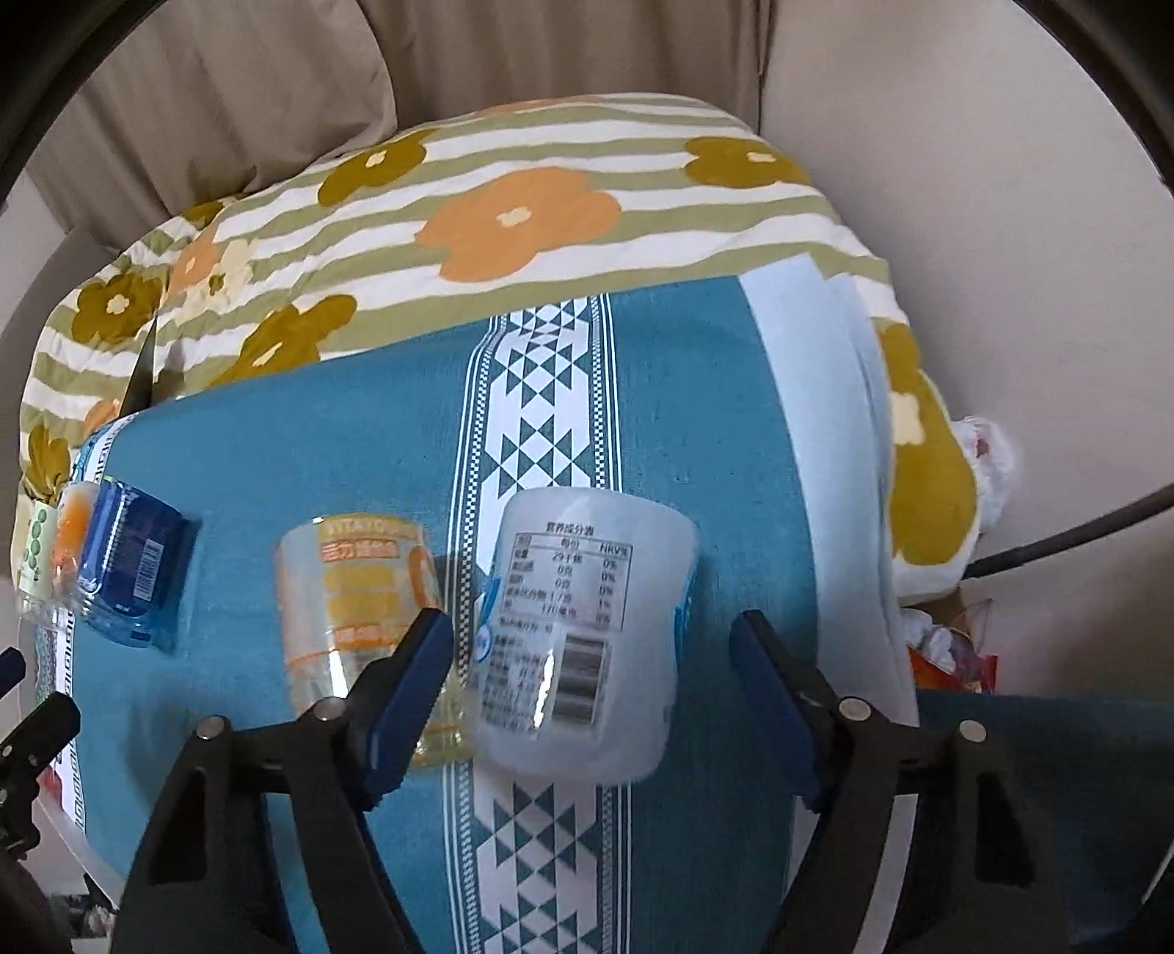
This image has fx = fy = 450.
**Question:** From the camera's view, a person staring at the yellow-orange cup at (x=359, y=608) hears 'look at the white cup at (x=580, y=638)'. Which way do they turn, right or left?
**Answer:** right

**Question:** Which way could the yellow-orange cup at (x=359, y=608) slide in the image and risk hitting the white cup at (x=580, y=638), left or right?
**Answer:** right

